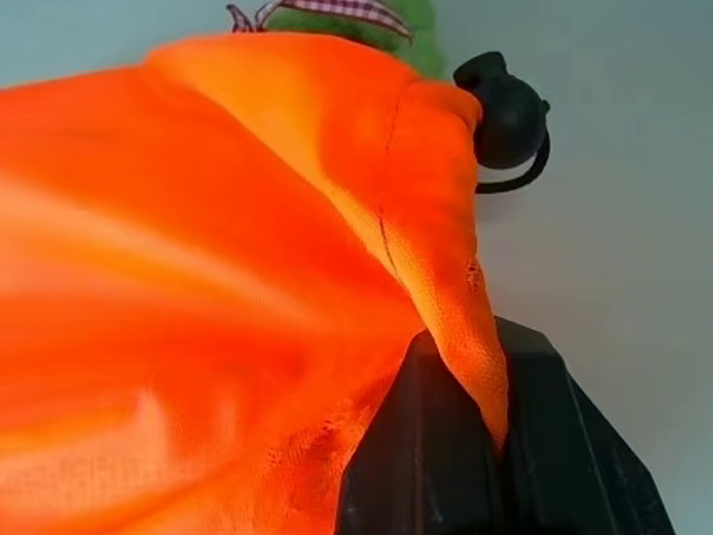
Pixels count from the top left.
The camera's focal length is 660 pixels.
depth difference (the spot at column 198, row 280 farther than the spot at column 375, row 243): 43 millimetres
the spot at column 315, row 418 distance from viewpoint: 113 millimetres
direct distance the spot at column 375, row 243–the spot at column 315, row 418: 41 millimetres
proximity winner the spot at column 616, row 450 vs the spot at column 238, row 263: the spot at column 616, row 450
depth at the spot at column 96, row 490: 128 millimetres
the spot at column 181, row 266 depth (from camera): 131 millimetres
